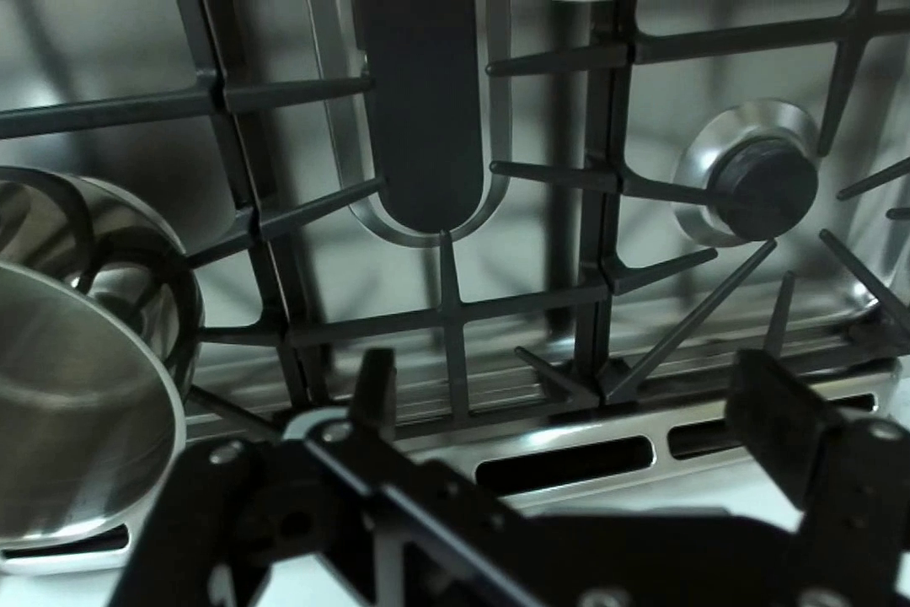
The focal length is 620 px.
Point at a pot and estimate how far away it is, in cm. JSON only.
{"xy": [37, 413], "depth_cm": 36.1}
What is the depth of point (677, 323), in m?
0.49
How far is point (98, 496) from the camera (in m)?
0.32
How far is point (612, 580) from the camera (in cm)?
7.5
